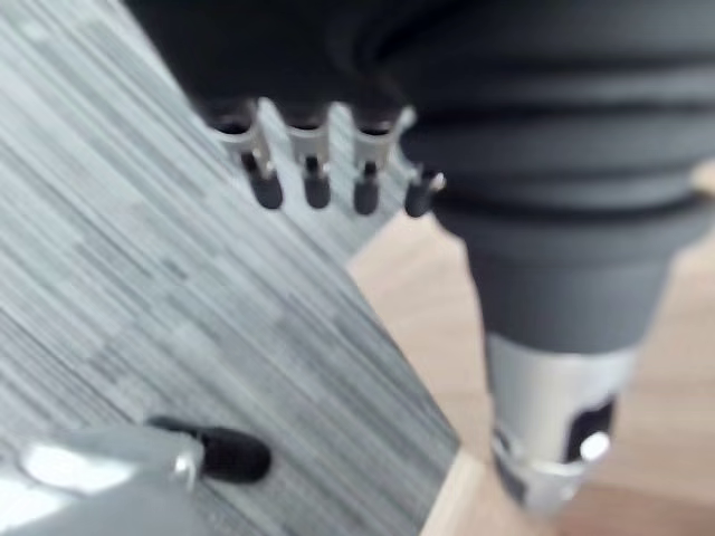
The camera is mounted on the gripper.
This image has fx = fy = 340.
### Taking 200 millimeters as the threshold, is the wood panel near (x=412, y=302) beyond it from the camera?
yes

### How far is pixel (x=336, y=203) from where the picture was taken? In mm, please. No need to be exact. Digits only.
730

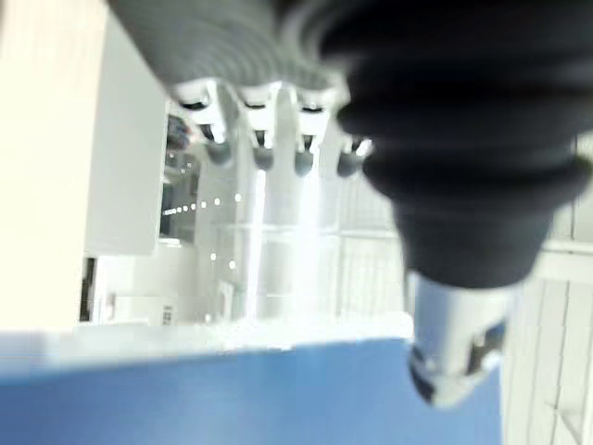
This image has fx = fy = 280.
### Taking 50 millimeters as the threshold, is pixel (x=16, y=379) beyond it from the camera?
yes

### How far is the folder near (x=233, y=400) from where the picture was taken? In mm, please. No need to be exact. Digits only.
92

